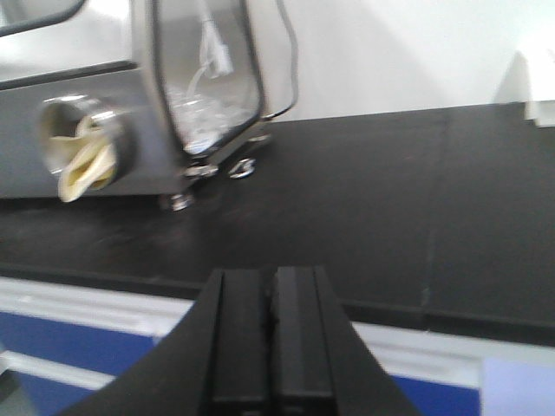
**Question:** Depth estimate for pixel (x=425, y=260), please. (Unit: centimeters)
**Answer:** Close to 44.8 centimeters.

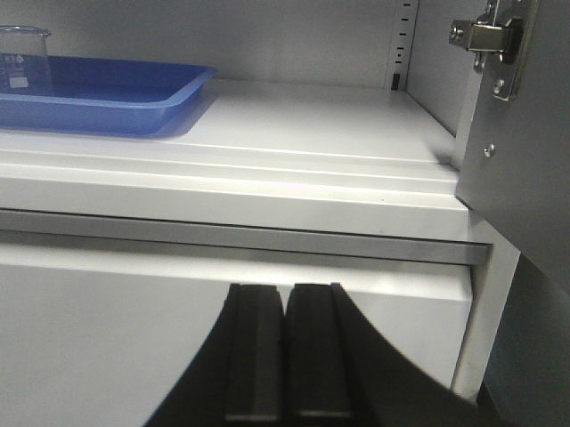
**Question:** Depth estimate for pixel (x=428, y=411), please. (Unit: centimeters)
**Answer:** Close to 6.5 centimeters.

